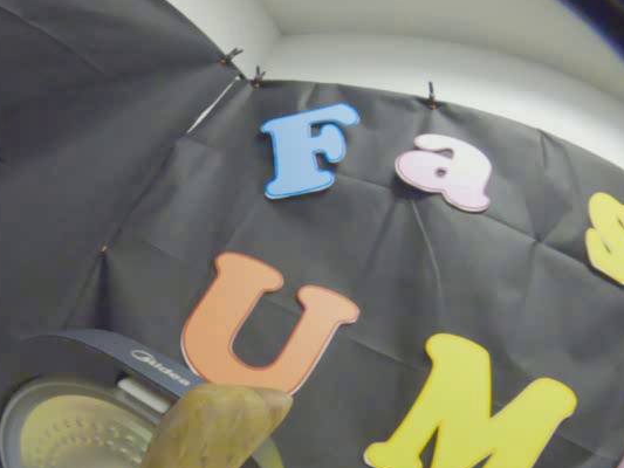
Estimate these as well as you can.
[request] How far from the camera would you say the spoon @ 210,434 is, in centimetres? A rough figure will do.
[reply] Its depth is about 8 cm.
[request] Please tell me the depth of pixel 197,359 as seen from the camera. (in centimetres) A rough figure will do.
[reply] It's 73 cm away.
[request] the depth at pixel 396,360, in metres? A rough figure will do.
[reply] Around 0.68 m.
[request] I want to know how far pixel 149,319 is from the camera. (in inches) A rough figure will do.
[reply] I'd estimate 31 in.
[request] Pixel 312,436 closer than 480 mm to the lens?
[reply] no
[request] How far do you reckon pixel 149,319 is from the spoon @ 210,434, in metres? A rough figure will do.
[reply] Approximately 0.80 m.
